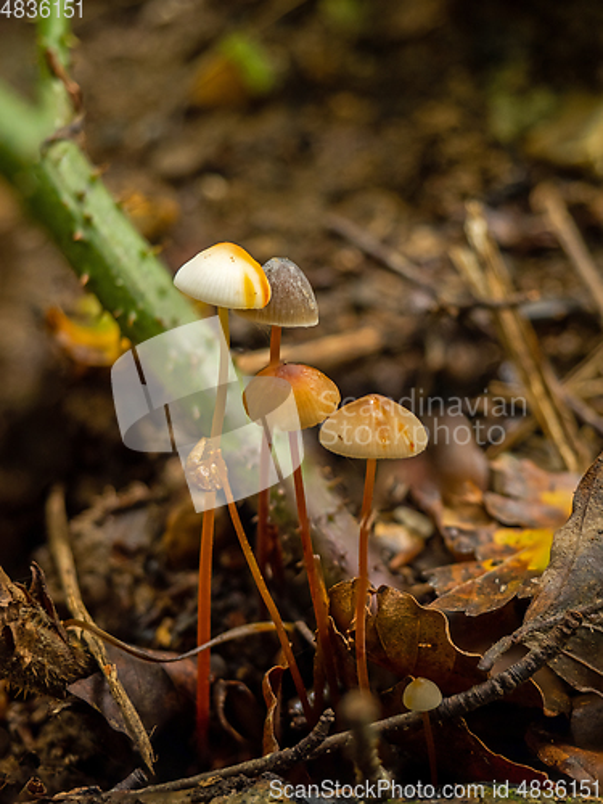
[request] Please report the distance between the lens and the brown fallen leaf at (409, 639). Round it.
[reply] approx. 5 in
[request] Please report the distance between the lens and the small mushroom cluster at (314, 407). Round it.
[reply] approx. 5 in
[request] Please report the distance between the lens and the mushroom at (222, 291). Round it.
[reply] approx. 5 in
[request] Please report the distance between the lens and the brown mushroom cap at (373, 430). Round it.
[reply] approx. 5 in
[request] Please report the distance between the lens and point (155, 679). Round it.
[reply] approx. 6 in
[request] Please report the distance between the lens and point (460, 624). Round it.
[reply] approx. 6 in
